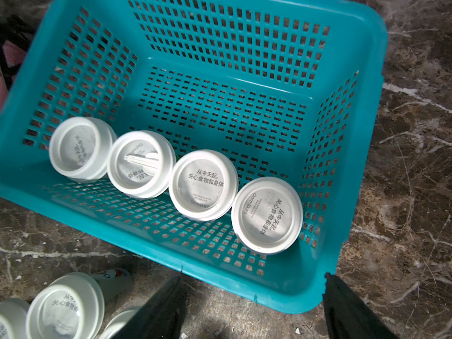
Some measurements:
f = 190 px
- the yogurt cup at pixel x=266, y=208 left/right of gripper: Right.
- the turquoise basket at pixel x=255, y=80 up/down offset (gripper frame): 3 in up.
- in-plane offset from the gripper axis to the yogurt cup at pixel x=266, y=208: 1 in right; 1 in down.
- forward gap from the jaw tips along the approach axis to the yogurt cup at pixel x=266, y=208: 4 in.
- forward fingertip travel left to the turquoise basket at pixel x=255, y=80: 10 in.
